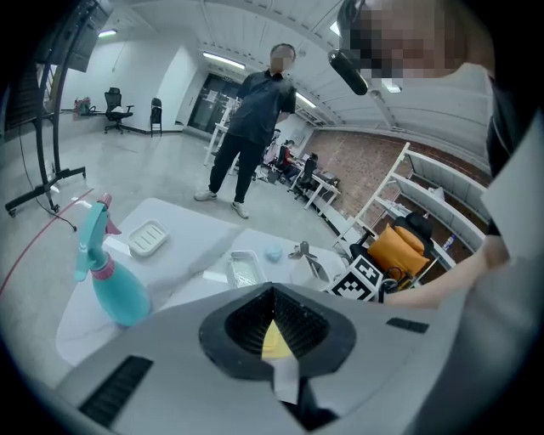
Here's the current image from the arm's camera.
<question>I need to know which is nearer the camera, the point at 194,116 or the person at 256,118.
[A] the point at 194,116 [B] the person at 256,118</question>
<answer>B</answer>
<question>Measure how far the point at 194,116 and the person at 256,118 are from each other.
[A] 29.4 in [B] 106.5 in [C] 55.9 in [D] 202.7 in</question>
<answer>D</answer>
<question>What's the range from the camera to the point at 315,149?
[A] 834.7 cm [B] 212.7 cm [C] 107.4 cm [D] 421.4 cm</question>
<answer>D</answer>
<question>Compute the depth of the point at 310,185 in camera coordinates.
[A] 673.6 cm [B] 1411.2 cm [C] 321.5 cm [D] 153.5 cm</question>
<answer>C</answer>
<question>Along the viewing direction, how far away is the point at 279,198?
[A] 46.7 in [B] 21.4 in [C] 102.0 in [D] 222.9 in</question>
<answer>C</answer>
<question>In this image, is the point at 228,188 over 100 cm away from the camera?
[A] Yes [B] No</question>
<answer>A</answer>
